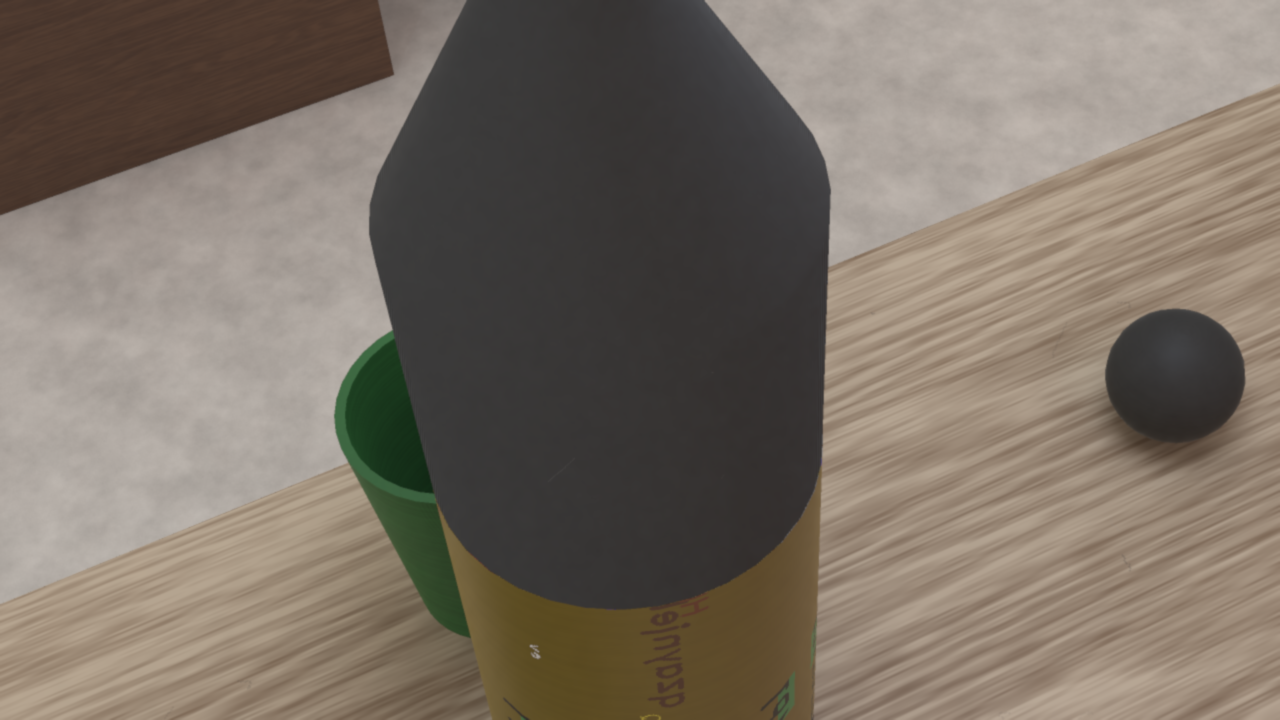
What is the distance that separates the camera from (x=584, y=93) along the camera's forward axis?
29.5 centimetres

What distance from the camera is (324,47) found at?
2.028 m

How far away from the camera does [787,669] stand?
42.9cm

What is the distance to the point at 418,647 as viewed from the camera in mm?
550

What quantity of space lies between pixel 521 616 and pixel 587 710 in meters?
0.036

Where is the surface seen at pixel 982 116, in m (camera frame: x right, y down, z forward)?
(0.382, -0.271, 2.005)

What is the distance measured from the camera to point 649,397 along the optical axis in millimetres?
320

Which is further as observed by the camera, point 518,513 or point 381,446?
point 381,446

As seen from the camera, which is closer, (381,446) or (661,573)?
(661,573)

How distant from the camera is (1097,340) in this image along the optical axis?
0.610 meters

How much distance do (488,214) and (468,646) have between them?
0.879 feet

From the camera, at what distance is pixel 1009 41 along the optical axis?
81.90 inches

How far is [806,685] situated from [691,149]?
193 mm

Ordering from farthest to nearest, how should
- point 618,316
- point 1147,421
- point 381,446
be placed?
point 1147,421 → point 381,446 → point 618,316

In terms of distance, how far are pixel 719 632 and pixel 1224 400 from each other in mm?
236

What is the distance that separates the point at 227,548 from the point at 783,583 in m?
0.245

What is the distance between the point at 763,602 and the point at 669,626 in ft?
0.080

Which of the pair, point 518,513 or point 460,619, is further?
point 460,619

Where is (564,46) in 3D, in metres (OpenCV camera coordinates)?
(-0.012, -0.051, 0.292)

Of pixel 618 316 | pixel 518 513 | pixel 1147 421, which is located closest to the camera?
pixel 618 316

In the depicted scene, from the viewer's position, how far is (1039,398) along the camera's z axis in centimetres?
59.6

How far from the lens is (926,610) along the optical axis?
1.798 feet

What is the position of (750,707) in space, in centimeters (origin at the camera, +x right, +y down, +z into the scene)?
(2.6, 8.2, 42.5)
